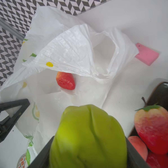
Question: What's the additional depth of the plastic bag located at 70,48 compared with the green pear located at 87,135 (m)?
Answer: 0.095 m

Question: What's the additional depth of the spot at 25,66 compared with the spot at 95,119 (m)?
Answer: 0.105 m

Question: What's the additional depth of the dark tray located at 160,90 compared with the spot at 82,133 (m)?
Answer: 0.131 m

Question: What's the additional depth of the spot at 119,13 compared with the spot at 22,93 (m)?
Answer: 0.125 m

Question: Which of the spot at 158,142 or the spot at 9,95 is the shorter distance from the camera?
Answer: the spot at 158,142

